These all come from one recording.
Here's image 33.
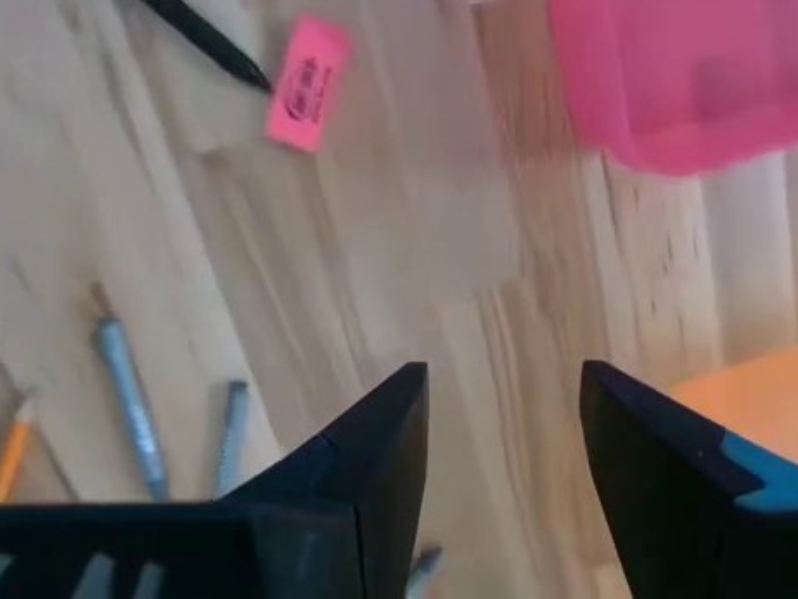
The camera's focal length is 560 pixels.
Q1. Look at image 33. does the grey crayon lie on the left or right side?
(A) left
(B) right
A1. (A)

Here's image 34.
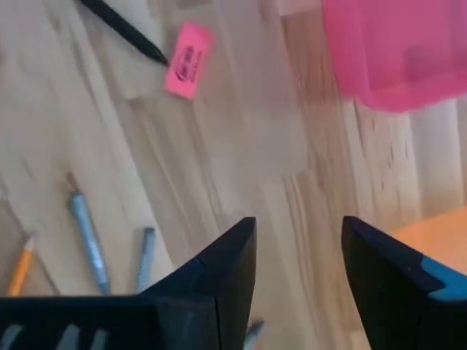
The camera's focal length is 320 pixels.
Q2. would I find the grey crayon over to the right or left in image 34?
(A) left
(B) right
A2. (A)

